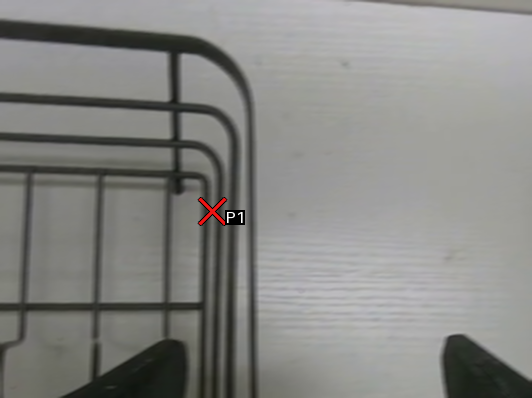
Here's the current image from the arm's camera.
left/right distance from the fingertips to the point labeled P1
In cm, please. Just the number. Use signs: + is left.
5.5
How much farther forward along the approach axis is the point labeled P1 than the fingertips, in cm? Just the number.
13.2
